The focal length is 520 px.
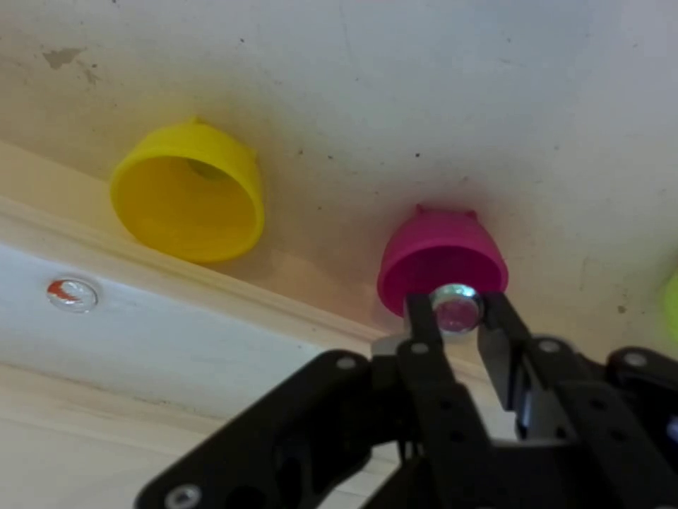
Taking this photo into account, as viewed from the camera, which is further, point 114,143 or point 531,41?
point 114,143

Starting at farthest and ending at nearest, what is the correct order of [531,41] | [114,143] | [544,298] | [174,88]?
[544,298]
[114,143]
[174,88]
[531,41]

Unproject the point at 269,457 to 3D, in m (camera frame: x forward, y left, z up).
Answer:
(0.091, 0.012, -0.036)

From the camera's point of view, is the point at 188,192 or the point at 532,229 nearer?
the point at 188,192

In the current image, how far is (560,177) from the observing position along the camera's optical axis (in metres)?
0.230

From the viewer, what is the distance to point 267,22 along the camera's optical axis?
0.614 feet

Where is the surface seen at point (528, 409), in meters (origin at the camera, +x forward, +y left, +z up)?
(0.126, -0.047, -0.038)

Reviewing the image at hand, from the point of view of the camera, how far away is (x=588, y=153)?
8.67 inches

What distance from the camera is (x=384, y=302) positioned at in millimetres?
238

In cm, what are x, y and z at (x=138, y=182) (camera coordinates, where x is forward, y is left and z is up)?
(20.6, 7.8, 2.8)

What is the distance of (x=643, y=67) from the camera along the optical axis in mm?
191

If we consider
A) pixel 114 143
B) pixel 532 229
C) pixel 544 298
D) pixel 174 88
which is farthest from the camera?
pixel 544 298

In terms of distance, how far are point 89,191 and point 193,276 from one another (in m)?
0.072

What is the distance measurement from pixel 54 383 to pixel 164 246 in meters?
0.078

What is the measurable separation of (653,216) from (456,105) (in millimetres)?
118

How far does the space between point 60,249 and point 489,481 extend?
15.9 centimetres

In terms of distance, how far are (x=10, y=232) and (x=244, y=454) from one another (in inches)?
5.06

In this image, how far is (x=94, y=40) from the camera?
0.195 metres

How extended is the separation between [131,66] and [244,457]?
0.166 metres

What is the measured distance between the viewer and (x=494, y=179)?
233 millimetres

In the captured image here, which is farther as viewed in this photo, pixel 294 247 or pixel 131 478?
pixel 294 247

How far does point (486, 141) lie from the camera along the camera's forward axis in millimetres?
218

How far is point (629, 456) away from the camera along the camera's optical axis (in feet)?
0.264
